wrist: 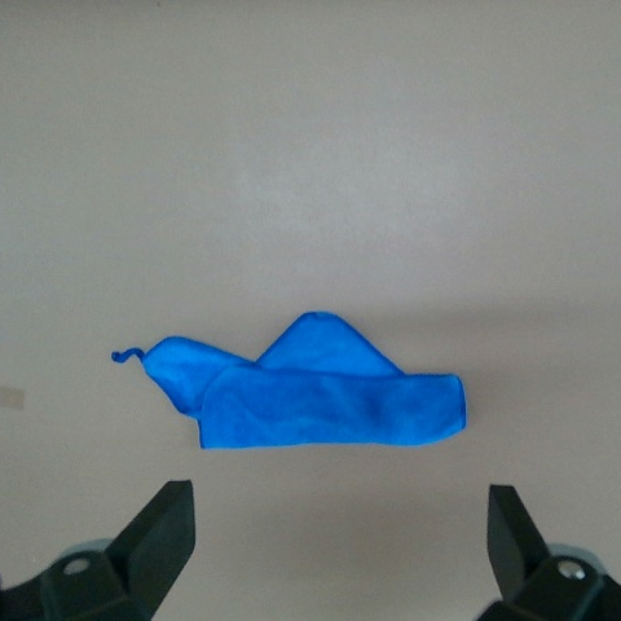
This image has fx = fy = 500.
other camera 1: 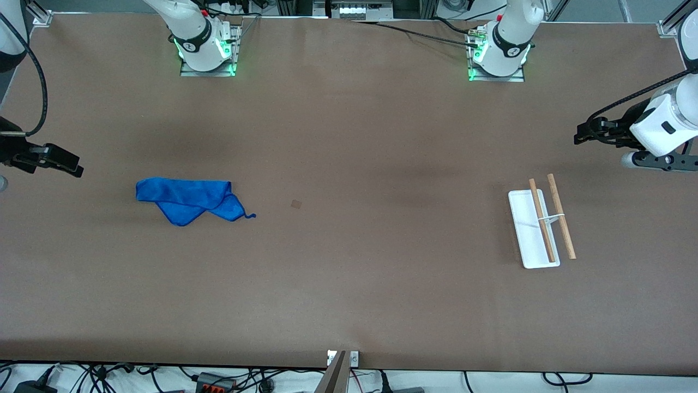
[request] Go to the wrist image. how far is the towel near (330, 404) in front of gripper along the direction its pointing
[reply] 14.6 inches
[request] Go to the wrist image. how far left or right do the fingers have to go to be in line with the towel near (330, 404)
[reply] left by 1.5 inches
